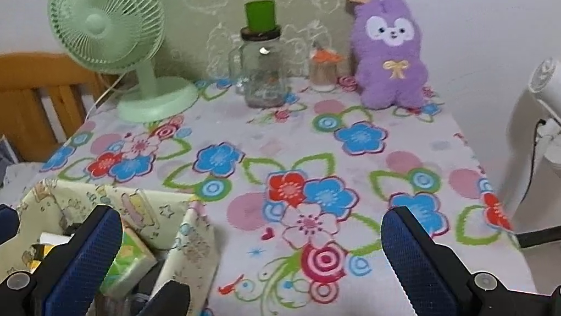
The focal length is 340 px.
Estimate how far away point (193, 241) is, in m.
0.262
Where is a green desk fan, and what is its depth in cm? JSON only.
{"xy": [105, 0], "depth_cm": 45.6}
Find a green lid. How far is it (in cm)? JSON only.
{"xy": [260, 12], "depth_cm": 53.8}
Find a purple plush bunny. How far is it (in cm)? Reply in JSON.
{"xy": [385, 35], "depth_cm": 54.9}
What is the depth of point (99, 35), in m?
0.484
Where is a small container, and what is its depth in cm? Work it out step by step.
Position in the image: (257, 72)
Edges: (247, 3), (264, 107)
Apparent span = sqrt((264 - 247)**2 + (107 - 3)**2) = 105 px
Physical span ~ 18.4 cm
Distance from the camera = focal length * physical span / apparent span = 340 * 18.4 / 105 = 59.6 cm
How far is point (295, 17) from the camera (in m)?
0.659
